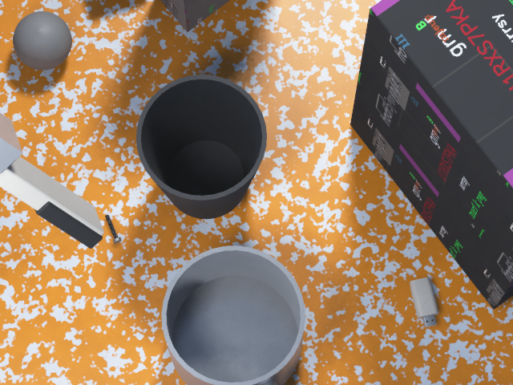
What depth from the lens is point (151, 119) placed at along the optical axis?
111.7 centimetres

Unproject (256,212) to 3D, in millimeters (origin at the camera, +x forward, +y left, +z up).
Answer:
(1189, 0, -14)

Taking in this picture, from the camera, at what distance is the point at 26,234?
1185 mm

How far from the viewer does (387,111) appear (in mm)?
1092

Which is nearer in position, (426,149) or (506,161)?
(506,161)

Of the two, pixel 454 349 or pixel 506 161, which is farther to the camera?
pixel 454 349

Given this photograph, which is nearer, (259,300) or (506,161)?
(506,161)

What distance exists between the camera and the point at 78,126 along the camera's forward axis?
1.204m

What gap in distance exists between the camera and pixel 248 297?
1.170m

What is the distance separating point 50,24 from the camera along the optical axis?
118.3 centimetres

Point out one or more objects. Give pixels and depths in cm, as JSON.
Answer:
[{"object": "cup", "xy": [202, 143], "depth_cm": 119.7}]

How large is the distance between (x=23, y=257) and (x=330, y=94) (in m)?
0.236

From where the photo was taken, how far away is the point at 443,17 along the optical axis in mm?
984

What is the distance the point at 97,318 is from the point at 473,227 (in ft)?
0.856

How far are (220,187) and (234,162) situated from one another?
20 millimetres

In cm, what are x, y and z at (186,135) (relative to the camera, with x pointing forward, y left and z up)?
(118.2, 4.7, 3.8)

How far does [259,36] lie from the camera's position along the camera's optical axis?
1.220m

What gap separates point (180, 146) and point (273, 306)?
12.5 centimetres
